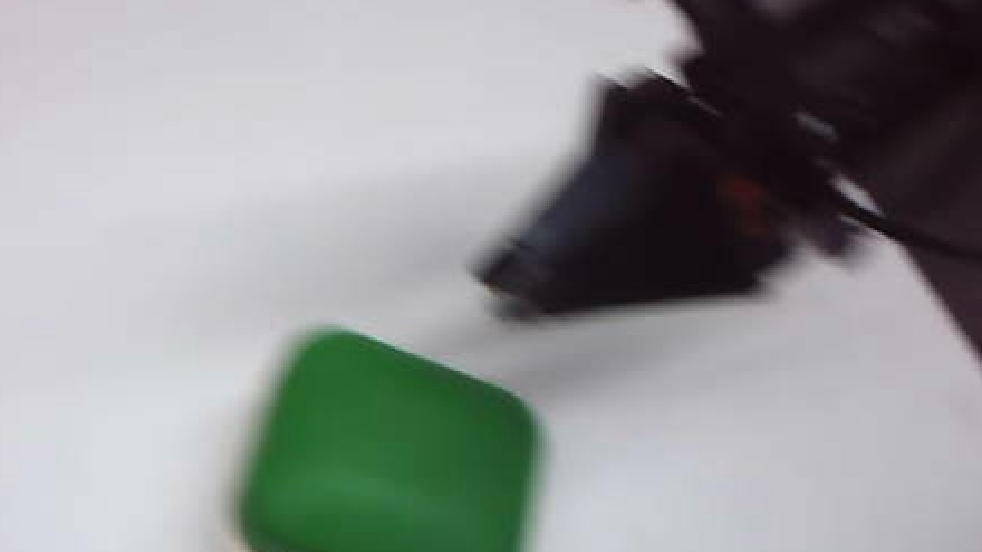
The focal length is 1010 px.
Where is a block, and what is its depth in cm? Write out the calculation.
Location: (391, 457)
Edges: (260, 431), (527, 520)
Apparent span = sqrt((527 - 260)**2 + (520 - 431)**2) = 281 px
True span ~ 9.5 cm
Depth = focal length * true span / apparent span = 1010 * 9.5 / 281 = 34.1 cm
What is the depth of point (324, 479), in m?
0.321
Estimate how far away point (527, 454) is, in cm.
36.4
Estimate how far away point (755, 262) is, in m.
0.312
